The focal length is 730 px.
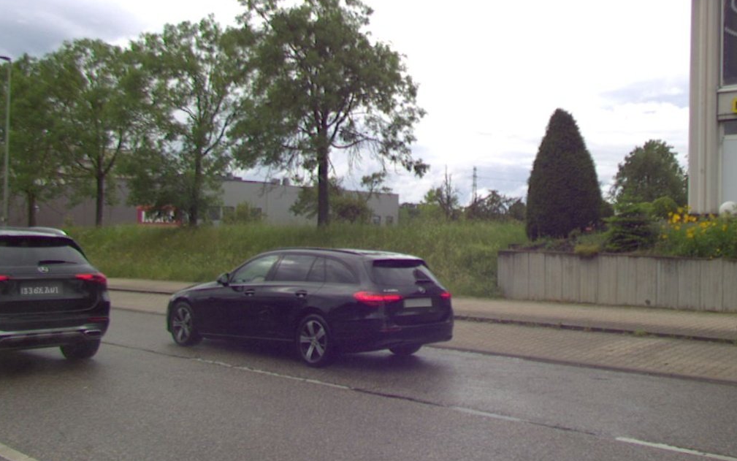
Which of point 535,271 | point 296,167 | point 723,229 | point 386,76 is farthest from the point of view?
point 386,76

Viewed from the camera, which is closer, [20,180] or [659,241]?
[659,241]

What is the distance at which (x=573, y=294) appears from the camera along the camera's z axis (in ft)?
57.8

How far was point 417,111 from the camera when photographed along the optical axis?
3167 centimetres

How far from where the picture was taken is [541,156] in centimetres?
2040

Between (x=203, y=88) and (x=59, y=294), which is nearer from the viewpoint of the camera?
(x=59, y=294)

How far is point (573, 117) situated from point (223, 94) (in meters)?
18.2

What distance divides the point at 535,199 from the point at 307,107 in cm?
849

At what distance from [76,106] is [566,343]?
45880 mm

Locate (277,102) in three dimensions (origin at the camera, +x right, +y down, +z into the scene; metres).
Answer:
(-3.40, -4.70, 27.98)

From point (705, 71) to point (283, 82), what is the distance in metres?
13.8

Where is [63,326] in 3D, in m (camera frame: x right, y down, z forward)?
(-2.94, 0.91, 7.44)

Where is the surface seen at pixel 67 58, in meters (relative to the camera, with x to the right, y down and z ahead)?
(-17.01, -9.53, 43.19)

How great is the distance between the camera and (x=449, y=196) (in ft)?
260

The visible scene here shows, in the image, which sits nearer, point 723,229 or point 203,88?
point 723,229

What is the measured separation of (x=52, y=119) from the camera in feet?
148

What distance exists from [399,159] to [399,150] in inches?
12.5

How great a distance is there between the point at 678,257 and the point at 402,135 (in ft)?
42.8

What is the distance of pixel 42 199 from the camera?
51.6 meters

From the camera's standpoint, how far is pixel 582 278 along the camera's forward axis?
17.5 metres

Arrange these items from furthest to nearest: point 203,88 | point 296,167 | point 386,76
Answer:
1. point 203,88
2. point 386,76
3. point 296,167

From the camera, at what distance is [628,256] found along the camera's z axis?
17.1m

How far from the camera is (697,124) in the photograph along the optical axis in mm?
21008
